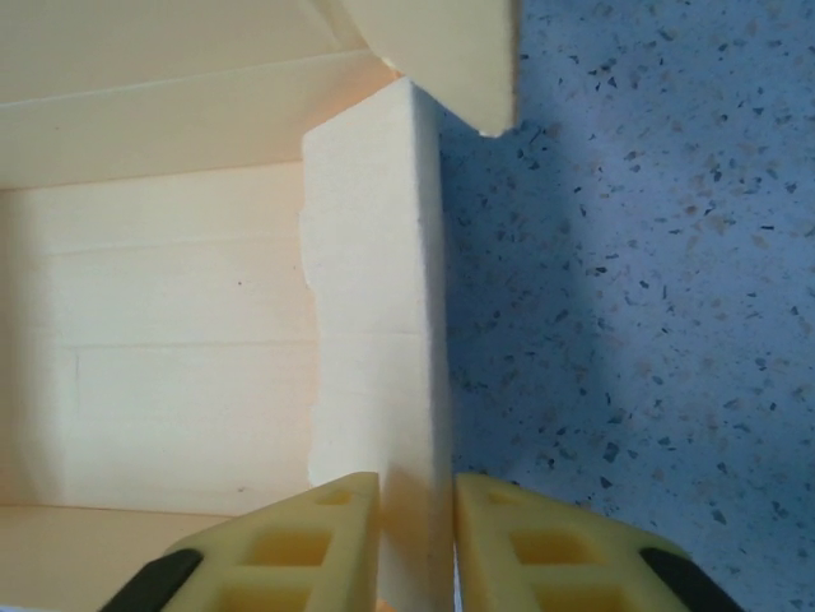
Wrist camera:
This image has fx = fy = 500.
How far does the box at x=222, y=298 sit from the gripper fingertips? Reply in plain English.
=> The Euclidean distance from the gripper fingertips to the box is 8.2 centimetres.
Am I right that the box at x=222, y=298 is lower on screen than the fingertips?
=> No.
